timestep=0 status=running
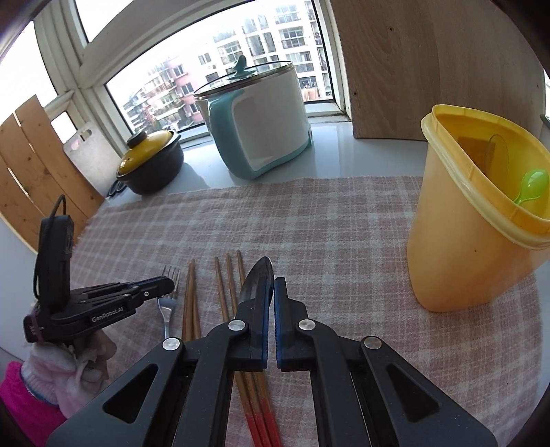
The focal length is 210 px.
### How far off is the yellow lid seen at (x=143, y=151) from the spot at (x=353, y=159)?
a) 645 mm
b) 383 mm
b) 383 mm

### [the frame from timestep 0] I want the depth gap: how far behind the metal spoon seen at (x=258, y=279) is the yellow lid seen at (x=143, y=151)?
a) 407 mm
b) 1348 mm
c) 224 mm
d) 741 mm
c) 224 mm

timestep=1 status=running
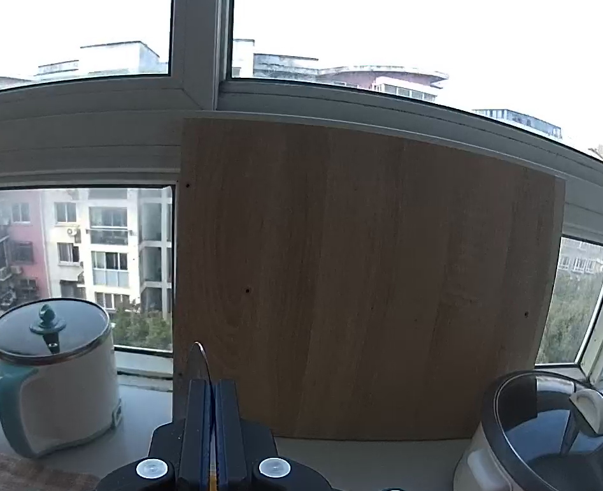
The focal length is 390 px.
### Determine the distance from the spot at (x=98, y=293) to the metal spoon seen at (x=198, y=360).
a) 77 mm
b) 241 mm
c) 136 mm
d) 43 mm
b) 241 mm

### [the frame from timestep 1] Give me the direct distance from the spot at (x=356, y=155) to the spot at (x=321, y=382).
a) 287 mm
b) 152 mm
a) 287 mm

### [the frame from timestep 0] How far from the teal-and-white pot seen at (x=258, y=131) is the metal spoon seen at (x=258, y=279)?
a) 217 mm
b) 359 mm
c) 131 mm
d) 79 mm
a) 217 mm

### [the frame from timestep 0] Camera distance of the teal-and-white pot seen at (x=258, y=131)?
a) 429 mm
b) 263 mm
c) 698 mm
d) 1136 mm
b) 263 mm

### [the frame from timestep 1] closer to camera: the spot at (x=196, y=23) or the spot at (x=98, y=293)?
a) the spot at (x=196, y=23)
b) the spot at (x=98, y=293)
a) the spot at (x=196, y=23)

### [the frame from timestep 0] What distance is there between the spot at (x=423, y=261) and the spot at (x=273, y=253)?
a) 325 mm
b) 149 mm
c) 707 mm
b) 149 mm

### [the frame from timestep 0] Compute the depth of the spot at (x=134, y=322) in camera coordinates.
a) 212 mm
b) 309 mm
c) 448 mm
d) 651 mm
a) 212 mm

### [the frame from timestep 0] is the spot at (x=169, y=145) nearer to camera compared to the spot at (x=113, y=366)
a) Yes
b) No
b) No

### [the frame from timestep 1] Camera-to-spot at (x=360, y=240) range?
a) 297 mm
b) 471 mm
b) 471 mm

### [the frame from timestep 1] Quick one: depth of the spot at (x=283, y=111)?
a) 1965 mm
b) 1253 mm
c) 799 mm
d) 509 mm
d) 509 mm

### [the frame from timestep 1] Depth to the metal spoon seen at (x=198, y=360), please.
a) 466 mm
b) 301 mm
a) 466 mm

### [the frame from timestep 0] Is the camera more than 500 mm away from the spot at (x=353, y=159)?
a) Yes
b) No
b) No

